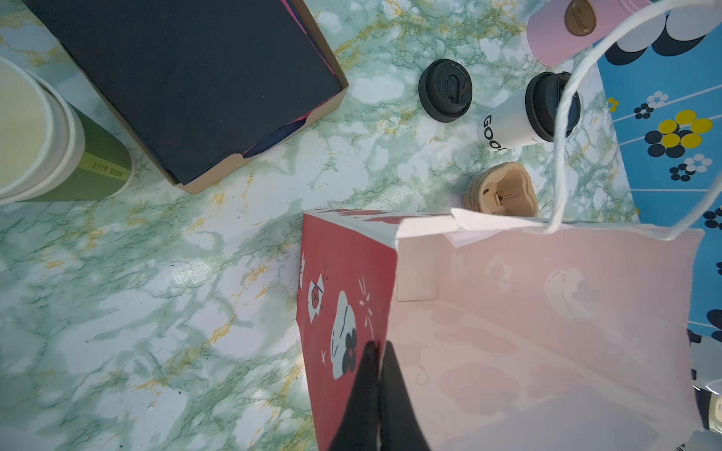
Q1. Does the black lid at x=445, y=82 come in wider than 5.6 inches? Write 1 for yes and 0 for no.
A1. 0

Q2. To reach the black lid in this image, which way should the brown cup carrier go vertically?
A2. up

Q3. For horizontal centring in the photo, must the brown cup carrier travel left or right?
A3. left

